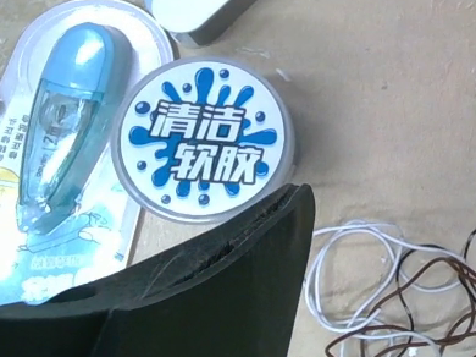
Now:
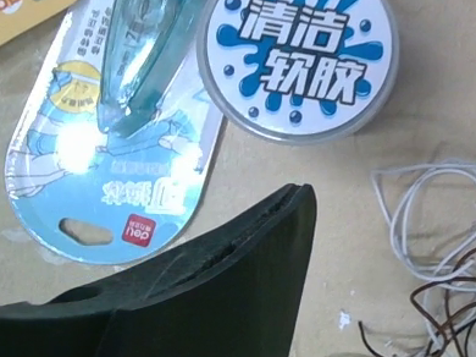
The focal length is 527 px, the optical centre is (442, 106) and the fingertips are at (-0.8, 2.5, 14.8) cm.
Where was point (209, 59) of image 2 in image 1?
[123, 157]
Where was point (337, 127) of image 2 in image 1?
[242, 204]
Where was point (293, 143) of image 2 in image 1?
[205, 222]
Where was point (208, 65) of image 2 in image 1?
[122, 162]
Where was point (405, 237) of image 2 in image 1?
[319, 296]
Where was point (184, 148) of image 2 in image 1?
[105, 238]
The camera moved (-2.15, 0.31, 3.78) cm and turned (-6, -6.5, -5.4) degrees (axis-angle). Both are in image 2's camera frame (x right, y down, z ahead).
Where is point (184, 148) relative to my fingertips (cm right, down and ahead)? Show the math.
Match in image 1: (105, 238)
Lens distortion: small
Without the rotation = (105, 238) rotated by (6, 6.5, 5.4) degrees = (181, 148)
Parallax in x = 181 - 184 = -3 px, too small to triangulate
Depth: about 22.6 cm
Right of the camera = (x - centre x) * depth / focal length = (184 - 442) * 22.6 / 527 = -11.1 cm
Down from the camera = (y - centre y) * depth / focal length = (148 - 106) * 22.6 / 527 = 1.8 cm
From the fingertips = (right, down, depth) - fingertips = (-11.1, 1.8, 22.6) - (-0.8, 2.5, 14.8) = (-10.3, -0.7, 7.8) cm
If I closed now, would that point be between the fingertips? no
